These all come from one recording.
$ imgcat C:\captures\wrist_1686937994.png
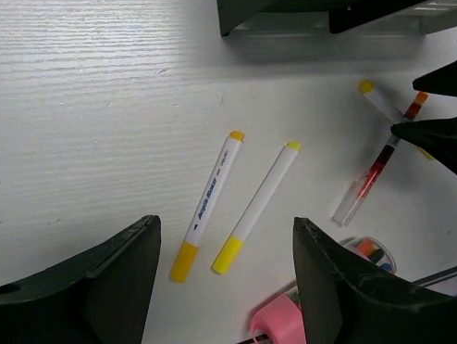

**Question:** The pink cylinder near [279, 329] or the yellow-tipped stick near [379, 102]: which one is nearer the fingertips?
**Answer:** The pink cylinder

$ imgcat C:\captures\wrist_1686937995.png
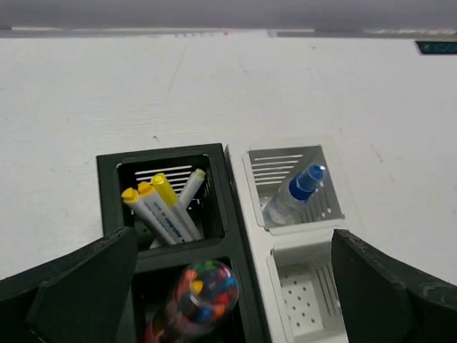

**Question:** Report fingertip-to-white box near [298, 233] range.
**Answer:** 15.6cm

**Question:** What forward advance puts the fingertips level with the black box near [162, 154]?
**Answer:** 13.5cm

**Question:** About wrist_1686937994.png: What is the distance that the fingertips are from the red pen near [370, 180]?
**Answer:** 22.9cm

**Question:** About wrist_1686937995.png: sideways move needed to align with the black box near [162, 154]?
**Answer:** Left: 6.5cm

